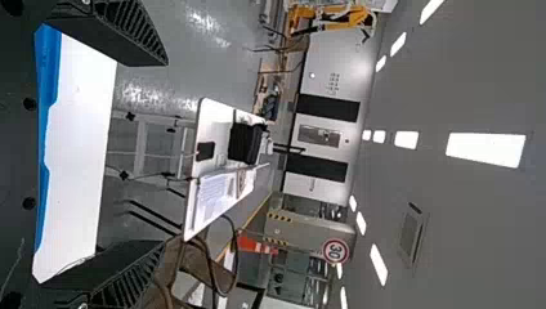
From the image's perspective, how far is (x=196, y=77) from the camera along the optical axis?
2.624m

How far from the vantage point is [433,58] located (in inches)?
169.04

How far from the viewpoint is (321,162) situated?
8504 millimetres

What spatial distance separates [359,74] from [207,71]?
6.442m

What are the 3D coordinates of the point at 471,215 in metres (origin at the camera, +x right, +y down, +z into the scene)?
(1.900, 0.600, 2.646)

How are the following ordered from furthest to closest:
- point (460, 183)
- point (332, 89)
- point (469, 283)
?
point (332, 89) > point (460, 183) > point (469, 283)

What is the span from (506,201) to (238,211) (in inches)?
158.61

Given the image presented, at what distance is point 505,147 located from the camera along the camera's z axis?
2.340 m

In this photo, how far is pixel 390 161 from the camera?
551.7cm

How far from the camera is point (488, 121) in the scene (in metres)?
2.640

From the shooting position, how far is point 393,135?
560.7 centimetres

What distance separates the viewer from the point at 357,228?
729.2cm

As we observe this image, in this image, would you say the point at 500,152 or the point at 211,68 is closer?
the point at 500,152

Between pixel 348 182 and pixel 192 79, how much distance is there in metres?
6.837

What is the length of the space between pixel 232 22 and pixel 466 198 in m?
3.191

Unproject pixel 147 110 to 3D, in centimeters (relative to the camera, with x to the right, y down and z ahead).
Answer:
(-88.5, -30.3, 195.1)

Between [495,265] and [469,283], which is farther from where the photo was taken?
[469,283]

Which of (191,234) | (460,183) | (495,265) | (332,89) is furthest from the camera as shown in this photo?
(332,89)

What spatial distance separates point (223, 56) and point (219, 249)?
111.04 inches

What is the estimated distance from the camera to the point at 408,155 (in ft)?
15.029

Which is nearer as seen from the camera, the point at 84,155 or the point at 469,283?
the point at 84,155

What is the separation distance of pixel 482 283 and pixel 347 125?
249.89 inches

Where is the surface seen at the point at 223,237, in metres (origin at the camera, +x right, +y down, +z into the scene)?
(-0.793, 1.339, 4.409)
